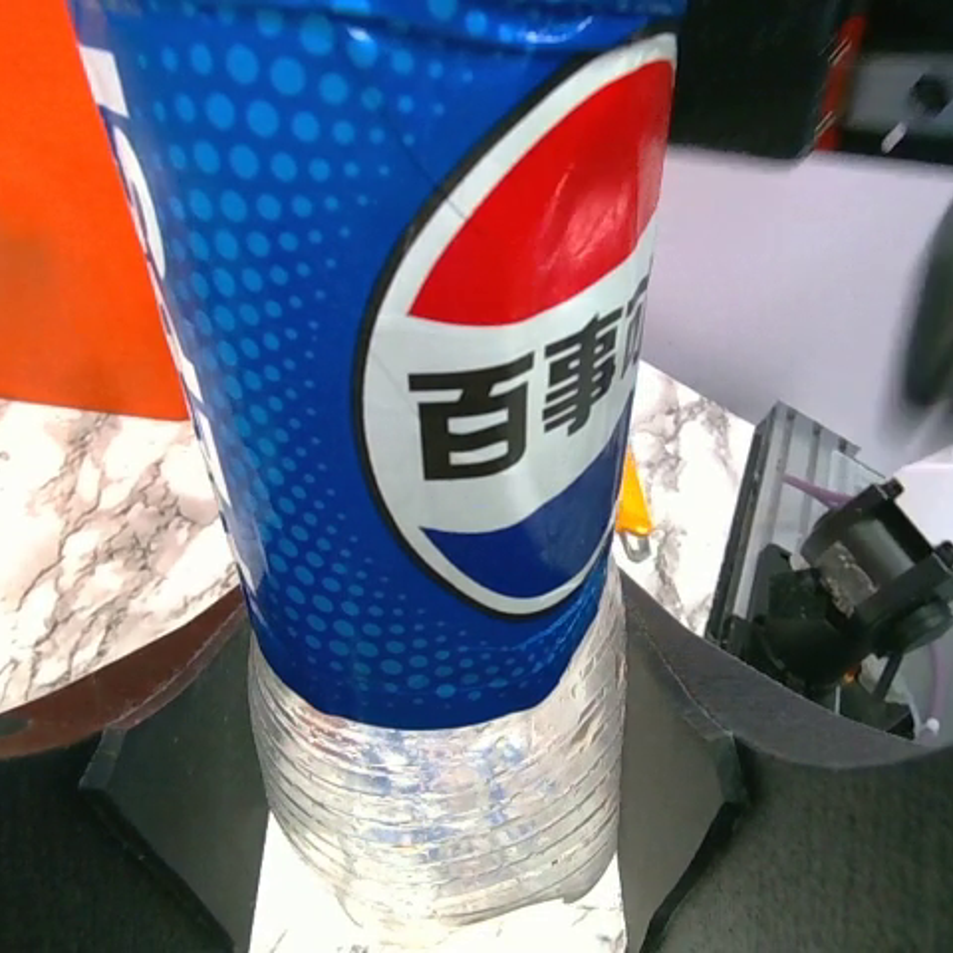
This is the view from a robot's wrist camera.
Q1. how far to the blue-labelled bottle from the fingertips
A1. 9.9 centimetres.

